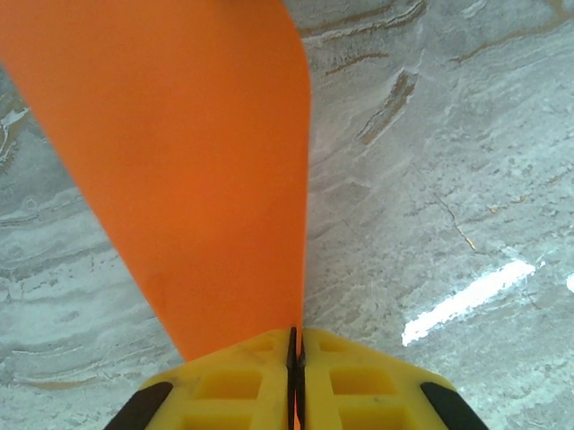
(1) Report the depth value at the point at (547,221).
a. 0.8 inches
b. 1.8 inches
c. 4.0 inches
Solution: c. 4.0 inches
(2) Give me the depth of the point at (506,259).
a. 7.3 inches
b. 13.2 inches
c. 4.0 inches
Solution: c. 4.0 inches
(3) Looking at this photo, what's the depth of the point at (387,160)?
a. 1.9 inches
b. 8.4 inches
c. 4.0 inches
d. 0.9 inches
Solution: c. 4.0 inches
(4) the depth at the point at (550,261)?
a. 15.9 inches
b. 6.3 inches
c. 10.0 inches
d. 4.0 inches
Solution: d. 4.0 inches
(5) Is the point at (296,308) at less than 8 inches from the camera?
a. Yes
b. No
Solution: a. Yes
